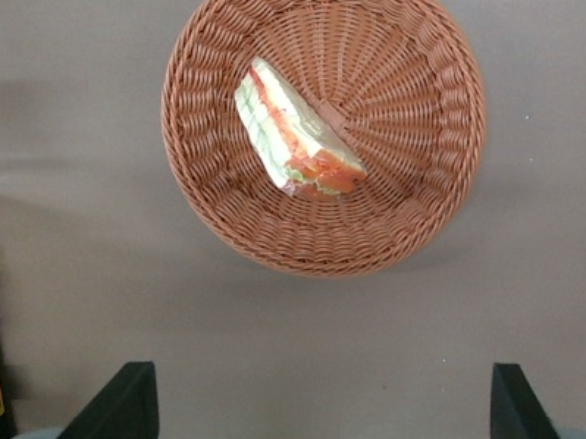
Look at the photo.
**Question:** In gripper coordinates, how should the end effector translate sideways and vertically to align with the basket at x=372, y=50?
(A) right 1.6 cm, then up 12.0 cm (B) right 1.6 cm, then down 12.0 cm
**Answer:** A

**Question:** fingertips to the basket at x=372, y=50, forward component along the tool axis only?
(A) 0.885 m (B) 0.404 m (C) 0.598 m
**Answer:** B

